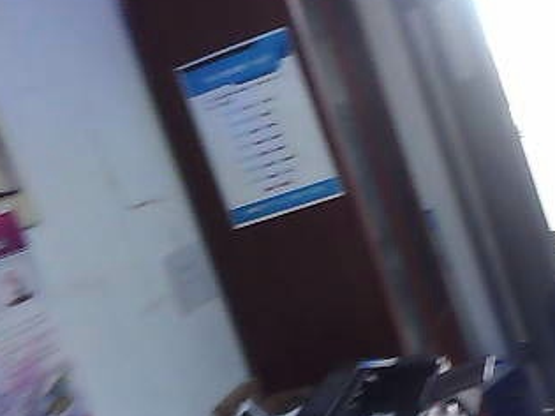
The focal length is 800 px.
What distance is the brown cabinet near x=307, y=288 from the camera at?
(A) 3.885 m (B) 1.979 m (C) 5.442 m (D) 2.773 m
(B) 1.979 m
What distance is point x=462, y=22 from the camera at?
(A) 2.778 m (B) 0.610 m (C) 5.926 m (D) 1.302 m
(A) 2.778 m
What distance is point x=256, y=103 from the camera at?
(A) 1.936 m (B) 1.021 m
(A) 1.936 m
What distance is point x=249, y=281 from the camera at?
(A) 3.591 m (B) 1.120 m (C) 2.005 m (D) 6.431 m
(C) 2.005 m
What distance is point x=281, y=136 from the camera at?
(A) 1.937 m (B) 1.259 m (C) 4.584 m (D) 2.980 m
(A) 1.937 m
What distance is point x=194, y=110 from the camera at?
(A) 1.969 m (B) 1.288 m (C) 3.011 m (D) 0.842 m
(A) 1.969 m
